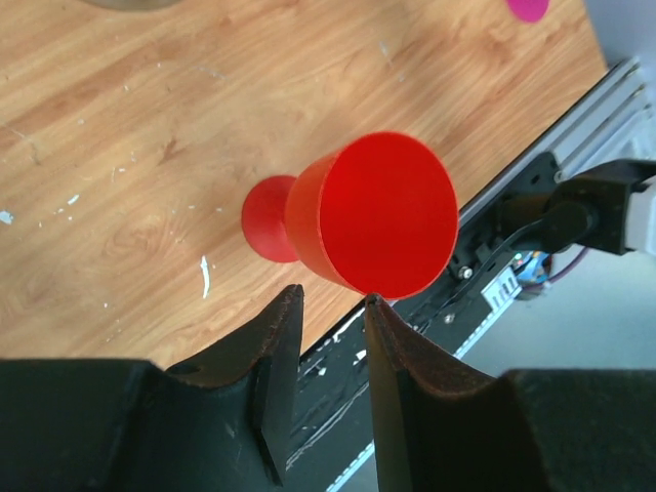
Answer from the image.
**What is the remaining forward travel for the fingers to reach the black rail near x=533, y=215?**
20.0 cm

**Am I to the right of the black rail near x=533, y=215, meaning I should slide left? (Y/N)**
N

